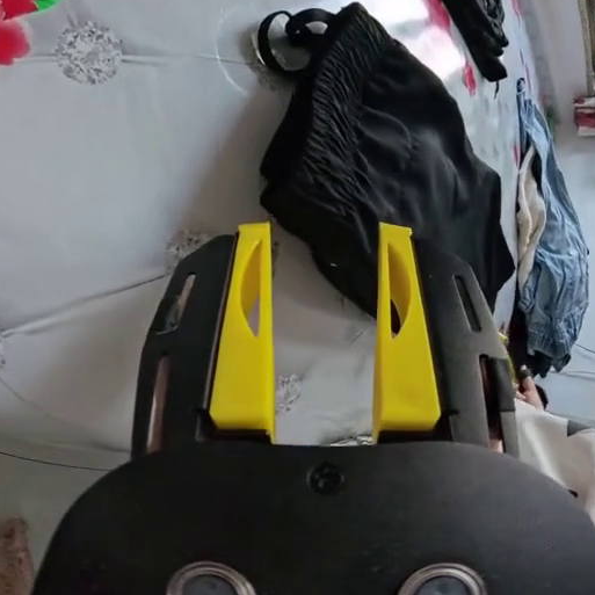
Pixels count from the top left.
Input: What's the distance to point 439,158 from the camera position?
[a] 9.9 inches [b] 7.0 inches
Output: a
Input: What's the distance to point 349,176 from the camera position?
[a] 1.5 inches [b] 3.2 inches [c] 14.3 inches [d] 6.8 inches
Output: d
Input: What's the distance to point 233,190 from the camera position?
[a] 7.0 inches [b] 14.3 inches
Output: a
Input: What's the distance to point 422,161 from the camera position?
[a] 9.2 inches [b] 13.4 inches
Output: a
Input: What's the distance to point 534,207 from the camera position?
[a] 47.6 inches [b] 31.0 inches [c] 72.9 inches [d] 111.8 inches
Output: b
